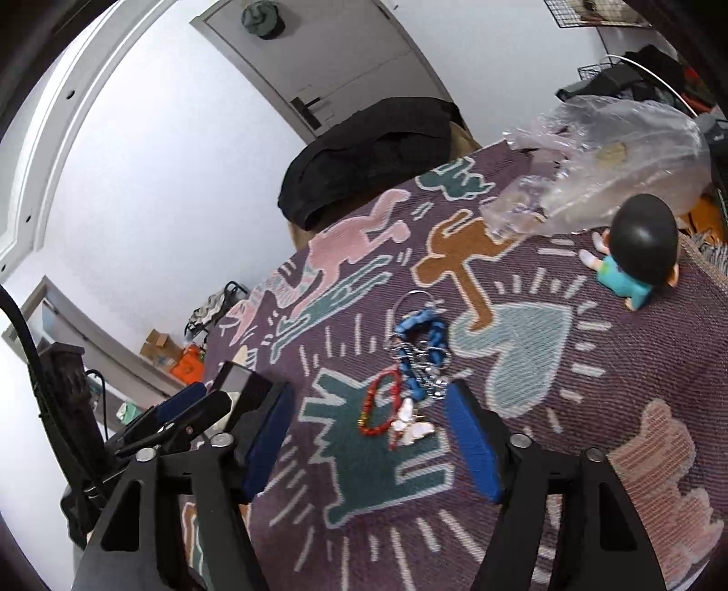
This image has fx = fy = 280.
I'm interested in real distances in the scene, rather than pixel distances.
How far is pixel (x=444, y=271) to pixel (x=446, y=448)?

~19.2 centimeters

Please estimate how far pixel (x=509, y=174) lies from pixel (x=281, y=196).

~55.1 centimeters

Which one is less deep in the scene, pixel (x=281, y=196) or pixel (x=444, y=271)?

Pixel (x=444, y=271)

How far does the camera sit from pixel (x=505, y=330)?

~21.9 centimeters

